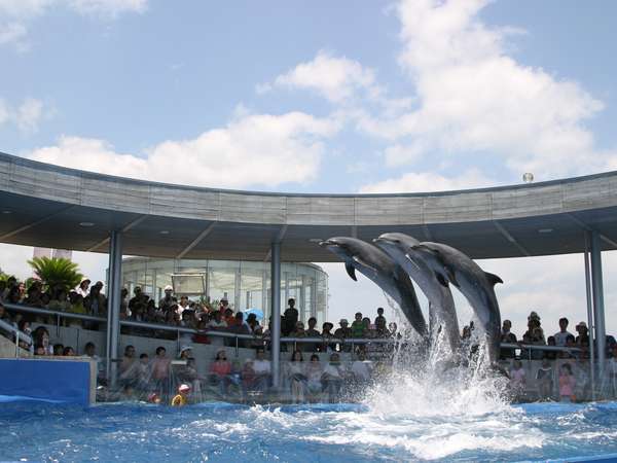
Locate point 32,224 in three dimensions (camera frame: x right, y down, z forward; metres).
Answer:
(-5.96, -0.14, 17.31)

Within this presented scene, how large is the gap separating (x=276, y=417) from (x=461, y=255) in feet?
12.7

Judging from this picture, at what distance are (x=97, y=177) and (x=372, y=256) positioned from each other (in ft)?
18.1

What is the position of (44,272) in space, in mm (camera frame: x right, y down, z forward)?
(-9781, 1506, 29719)

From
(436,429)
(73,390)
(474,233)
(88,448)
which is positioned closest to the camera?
(88,448)

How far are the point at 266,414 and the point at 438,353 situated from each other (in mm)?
3120

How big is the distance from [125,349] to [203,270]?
11131 mm

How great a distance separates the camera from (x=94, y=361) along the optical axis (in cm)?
1355

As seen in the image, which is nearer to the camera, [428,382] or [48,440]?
[48,440]

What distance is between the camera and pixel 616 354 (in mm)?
17109

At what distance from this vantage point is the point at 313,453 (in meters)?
8.15

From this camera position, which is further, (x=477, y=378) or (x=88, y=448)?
(x=477, y=378)

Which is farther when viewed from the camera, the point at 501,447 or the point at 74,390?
the point at 74,390

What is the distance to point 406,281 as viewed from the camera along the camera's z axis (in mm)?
13914

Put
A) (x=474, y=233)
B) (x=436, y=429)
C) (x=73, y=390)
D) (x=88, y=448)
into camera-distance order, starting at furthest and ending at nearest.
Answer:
1. (x=474, y=233)
2. (x=73, y=390)
3. (x=436, y=429)
4. (x=88, y=448)

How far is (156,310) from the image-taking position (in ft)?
60.3

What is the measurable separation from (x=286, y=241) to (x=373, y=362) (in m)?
4.71

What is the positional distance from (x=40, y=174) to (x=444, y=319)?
7.53 m

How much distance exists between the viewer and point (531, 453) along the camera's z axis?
26.0ft

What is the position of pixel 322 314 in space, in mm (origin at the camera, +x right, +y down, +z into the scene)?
(473, 2823, 27328)

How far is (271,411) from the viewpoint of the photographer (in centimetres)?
1400

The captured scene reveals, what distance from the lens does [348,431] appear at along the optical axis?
10.0 metres

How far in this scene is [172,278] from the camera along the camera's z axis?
89.9 ft
